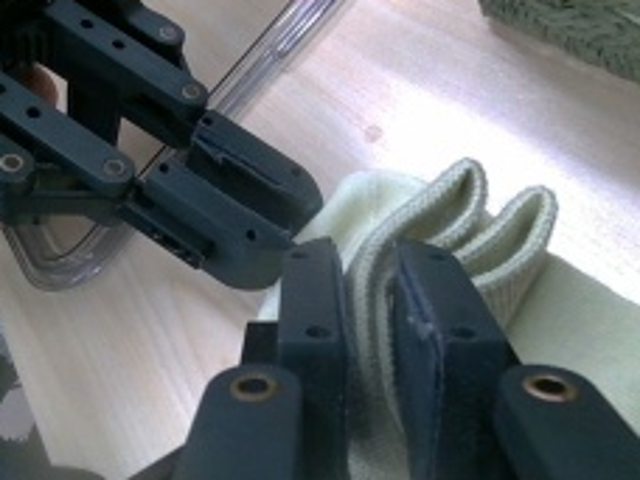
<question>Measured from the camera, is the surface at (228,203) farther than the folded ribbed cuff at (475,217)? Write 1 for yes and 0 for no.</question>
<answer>1</answer>
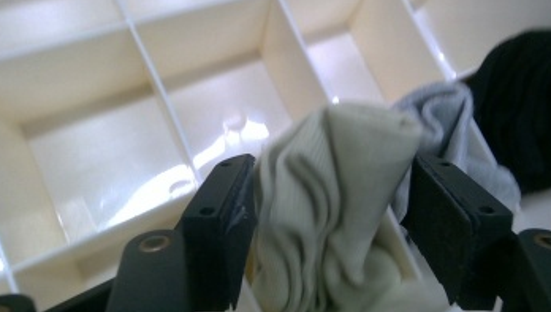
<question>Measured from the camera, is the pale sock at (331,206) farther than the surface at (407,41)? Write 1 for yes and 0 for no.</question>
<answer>0</answer>
